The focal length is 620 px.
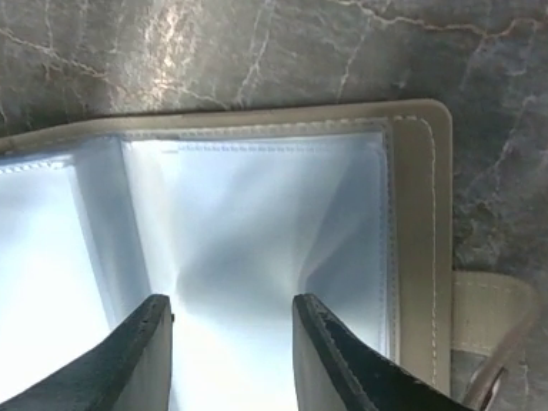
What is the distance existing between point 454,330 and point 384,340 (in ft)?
0.056

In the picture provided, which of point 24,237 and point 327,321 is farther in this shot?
point 24,237

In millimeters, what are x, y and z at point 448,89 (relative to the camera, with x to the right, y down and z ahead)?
(35, -23, 127)

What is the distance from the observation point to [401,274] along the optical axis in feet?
0.481

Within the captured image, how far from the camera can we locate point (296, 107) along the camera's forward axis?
13.6 cm

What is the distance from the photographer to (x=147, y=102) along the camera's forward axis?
14.4cm

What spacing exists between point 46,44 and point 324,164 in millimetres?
71

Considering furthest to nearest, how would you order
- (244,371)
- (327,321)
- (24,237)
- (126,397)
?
(244,371)
(24,237)
(327,321)
(126,397)

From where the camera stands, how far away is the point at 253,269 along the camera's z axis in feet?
0.510

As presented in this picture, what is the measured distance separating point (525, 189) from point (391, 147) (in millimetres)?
29

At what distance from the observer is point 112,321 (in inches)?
6.21

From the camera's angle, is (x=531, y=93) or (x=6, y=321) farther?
(x=6, y=321)

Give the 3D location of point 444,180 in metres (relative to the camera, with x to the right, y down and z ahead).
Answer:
(0.036, -0.005, 0.135)

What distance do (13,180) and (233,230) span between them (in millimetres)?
53

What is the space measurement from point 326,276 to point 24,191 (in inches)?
2.94

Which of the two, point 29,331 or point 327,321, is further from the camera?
point 29,331

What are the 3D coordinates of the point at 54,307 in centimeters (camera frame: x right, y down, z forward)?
(-5.7, 2.6, 15.5)

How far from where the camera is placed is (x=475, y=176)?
13.3cm

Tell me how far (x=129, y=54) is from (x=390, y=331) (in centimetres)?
9.1

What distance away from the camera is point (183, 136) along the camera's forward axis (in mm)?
145

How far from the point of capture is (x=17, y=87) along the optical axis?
0.494 feet

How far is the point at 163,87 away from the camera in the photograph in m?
0.141

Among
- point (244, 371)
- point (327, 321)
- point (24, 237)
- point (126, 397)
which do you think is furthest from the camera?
point (244, 371)
